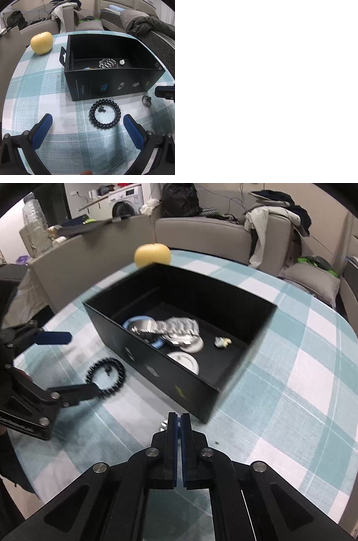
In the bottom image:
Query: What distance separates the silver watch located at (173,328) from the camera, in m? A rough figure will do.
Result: 0.20 meters.
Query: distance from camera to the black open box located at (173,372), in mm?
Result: 120 millimeters.
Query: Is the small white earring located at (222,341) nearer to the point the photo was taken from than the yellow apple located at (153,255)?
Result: Yes.
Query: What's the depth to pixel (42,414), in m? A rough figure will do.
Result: 0.09 meters.
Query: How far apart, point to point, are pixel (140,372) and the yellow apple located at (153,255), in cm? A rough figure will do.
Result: 24 centimeters.
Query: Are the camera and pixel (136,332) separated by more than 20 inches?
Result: No.
